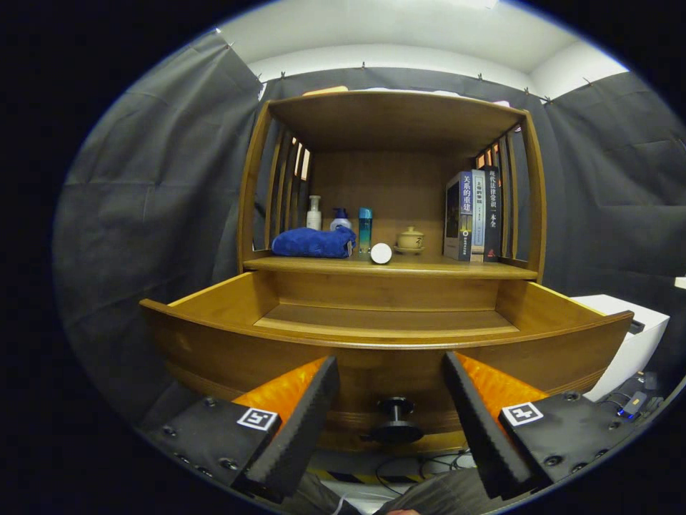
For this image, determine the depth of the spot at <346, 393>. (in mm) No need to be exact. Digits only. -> 148
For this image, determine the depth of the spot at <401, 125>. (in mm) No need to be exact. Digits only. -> 516
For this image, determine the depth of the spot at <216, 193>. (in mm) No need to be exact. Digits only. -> 957
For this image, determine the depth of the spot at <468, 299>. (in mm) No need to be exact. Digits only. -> 481
